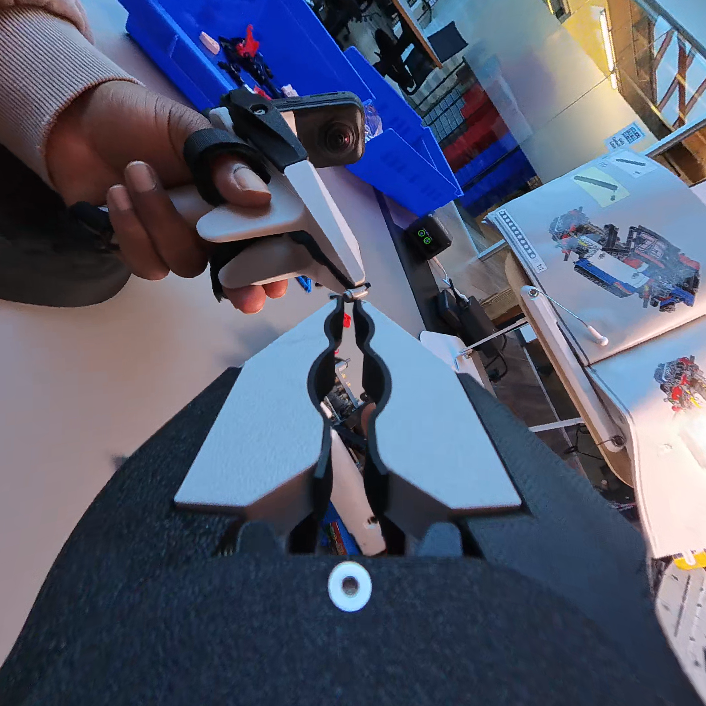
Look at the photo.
The distance between the camera and the spot at pixel column 468, row 245 comes out to 408.3 cm.
By my estimate, the spot at pixel column 573, row 431 is 370.4 cm from the camera.
The z-distance from the camera to the spot at pixel column 458, row 65 is 457.3 cm.
The depth at the spot at pixel column 375, row 109 is 72.1 cm.
